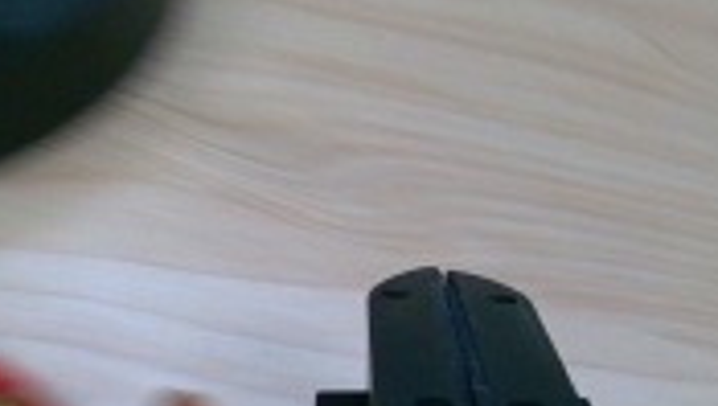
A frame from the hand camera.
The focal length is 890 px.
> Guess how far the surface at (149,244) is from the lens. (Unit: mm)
roughly 189 millimeters
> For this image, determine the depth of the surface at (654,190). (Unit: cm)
roughly 20.7 centimeters
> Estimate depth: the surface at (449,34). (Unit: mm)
roughly 238 millimeters
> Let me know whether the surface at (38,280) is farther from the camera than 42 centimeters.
no
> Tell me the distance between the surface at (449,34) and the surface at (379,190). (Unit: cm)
roughly 5.8 centimeters
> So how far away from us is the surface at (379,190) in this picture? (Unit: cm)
roughly 20.2 centimeters
